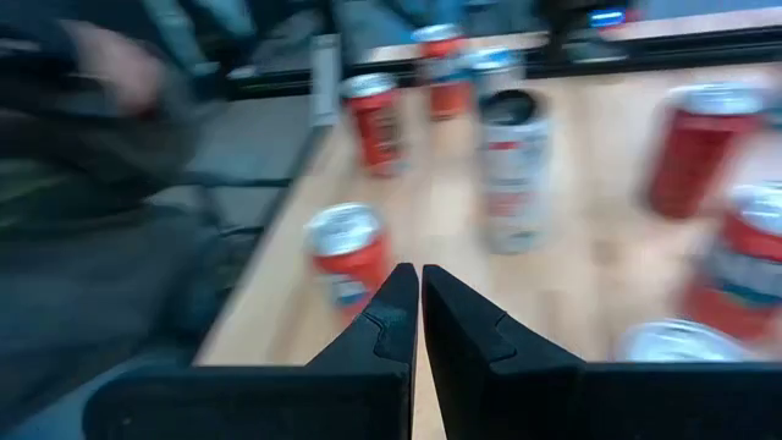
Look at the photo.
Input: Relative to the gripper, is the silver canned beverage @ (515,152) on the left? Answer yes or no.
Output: No.
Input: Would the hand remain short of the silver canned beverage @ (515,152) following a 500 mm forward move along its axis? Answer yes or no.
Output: No.
